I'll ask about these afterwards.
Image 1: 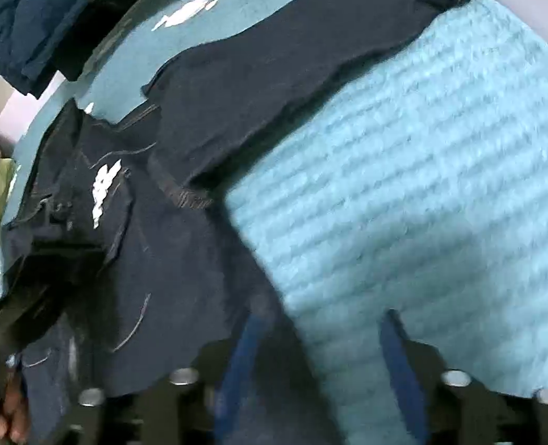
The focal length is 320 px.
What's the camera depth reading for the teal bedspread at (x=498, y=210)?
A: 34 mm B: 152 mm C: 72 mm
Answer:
B
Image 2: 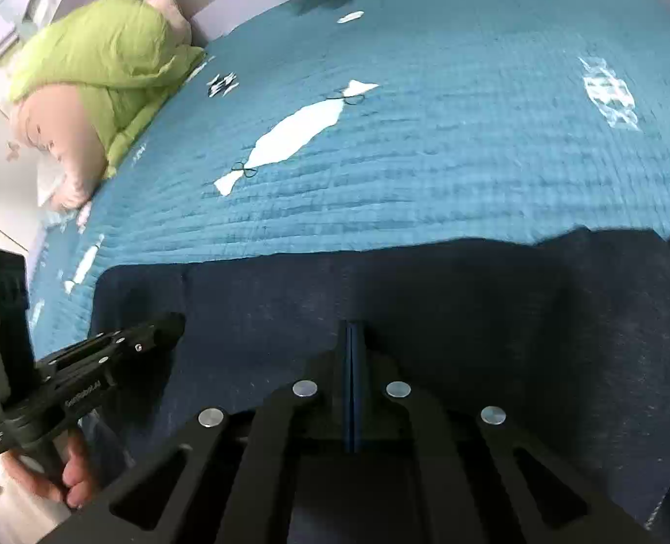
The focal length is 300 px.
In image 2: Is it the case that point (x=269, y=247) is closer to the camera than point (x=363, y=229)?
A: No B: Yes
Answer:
A
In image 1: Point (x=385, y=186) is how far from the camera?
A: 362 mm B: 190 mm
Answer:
B
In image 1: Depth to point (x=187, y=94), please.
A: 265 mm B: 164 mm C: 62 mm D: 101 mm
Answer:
A
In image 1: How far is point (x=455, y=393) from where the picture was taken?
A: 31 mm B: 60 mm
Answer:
B
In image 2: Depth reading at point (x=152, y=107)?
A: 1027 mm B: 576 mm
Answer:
B
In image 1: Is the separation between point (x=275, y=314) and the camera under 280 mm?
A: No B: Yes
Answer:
B
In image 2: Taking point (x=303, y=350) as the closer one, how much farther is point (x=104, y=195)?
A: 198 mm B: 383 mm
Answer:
B
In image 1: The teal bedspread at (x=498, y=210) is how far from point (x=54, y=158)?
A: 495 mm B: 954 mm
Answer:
A
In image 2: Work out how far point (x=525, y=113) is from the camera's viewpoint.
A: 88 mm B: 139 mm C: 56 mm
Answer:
B
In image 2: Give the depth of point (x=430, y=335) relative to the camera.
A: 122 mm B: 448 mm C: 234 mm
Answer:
A
